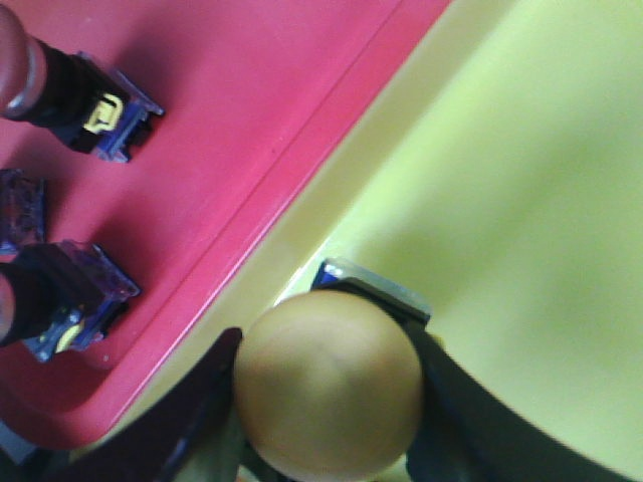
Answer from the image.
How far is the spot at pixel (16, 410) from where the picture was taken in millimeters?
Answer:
about 194 mm
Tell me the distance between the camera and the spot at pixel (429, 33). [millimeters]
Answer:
about 169 mm
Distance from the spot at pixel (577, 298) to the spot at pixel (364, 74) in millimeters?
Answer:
about 111 mm
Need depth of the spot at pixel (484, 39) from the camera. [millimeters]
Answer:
about 192 mm
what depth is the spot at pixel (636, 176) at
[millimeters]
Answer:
about 179 mm
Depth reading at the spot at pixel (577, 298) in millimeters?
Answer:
about 181 mm
